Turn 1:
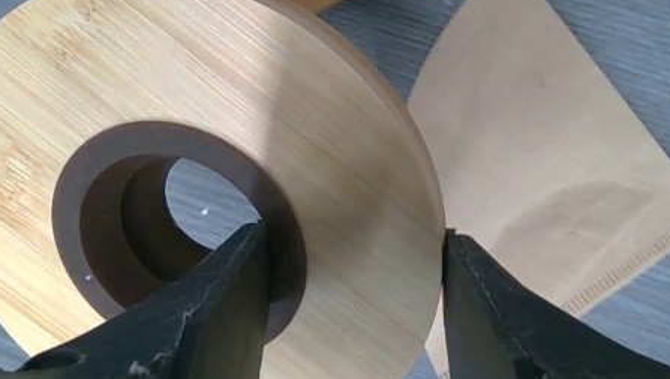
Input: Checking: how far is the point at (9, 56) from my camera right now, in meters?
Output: around 0.138 meters
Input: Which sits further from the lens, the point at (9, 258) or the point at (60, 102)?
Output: the point at (9, 258)
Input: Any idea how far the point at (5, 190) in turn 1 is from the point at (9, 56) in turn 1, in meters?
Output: around 0.033 meters
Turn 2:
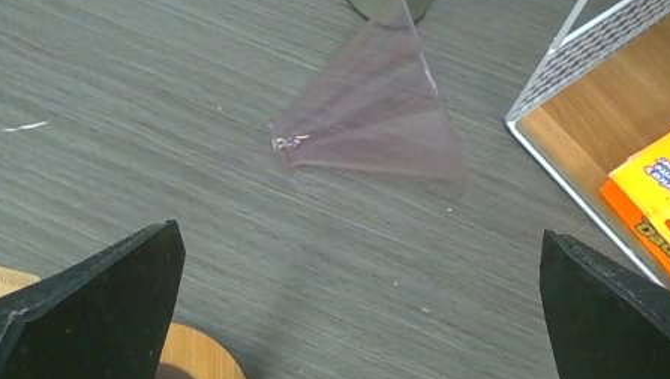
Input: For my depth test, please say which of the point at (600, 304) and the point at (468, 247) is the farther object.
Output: the point at (468, 247)
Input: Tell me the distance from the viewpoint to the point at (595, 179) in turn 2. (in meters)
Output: around 0.391 meters
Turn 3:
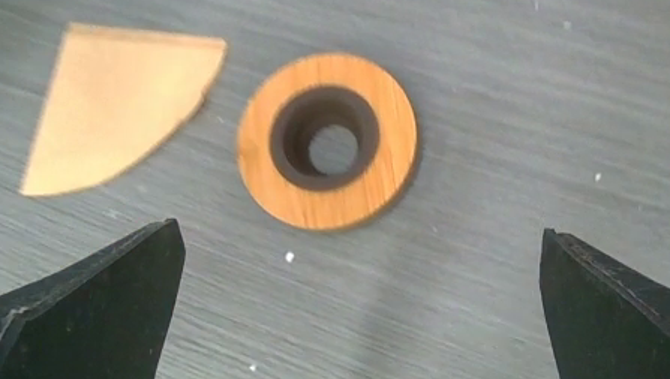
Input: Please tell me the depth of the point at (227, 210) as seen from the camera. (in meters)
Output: around 0.381 meters
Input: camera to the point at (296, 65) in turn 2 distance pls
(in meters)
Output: around 0.427 meters
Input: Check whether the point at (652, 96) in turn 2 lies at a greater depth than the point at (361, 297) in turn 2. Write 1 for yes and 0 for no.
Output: 1
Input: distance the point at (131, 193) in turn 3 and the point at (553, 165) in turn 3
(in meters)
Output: around 0.247 meters
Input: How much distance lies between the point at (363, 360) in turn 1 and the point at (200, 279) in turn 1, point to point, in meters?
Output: around 0.054 meters
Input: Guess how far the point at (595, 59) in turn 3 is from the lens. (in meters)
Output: around 0.355 meters
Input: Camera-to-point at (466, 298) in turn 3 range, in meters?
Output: around 0.339 meters
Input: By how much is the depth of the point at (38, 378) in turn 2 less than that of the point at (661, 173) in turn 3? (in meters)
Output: 0.242 meters
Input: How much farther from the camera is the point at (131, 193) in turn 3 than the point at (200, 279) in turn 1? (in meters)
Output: 0.286 meters
